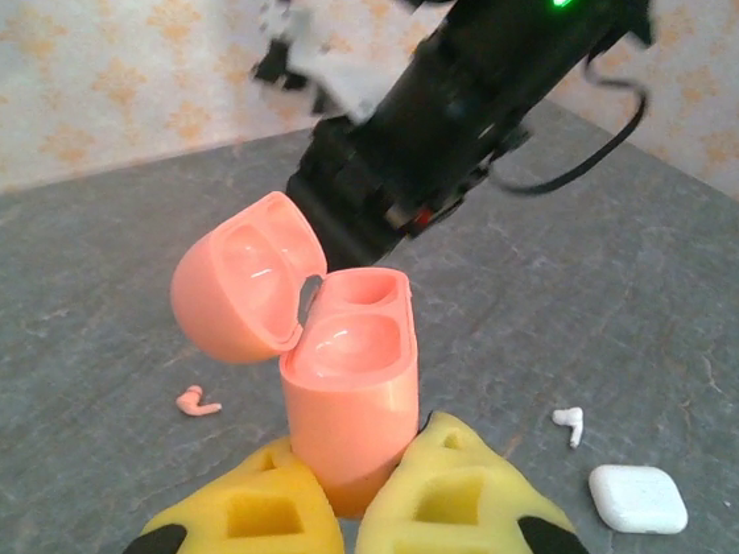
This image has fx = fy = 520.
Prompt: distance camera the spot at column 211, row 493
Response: 70 millimetres

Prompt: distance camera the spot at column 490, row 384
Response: 443 millimetres

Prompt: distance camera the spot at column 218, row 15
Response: 594 millimetres

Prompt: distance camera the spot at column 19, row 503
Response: 330 millimetres

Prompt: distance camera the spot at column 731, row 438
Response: 430 millimetres

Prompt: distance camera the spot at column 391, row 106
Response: 240 millimetres

